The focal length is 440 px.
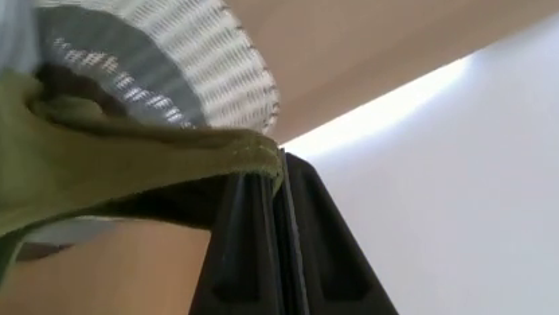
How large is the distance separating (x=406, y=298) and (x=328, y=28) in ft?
1.918

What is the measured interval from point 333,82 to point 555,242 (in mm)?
561

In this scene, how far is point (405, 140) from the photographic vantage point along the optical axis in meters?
0.970

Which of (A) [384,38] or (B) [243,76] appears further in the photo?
(A) [384,38]

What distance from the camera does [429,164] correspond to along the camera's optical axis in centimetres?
90.8

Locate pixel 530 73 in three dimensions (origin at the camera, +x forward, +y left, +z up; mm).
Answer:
(863, -459, 153)

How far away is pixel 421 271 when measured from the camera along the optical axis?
2.663ft

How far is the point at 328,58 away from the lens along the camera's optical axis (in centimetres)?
103.5

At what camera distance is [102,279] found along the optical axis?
2.643 feet

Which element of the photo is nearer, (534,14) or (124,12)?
(124,12)

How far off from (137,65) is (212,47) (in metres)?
0.148

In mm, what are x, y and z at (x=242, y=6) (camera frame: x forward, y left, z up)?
(955, 80, 320)

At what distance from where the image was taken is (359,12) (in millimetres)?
960

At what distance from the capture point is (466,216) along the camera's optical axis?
2.665 feet

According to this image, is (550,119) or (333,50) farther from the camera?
(333,50)

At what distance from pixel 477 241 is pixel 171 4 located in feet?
2.130

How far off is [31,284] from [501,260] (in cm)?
78.5

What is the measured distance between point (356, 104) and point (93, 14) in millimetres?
651

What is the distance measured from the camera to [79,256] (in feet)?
2.578

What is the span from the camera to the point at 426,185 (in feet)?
2.923

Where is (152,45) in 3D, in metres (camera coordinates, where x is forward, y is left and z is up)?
(0.758, 0.220, 0.193)
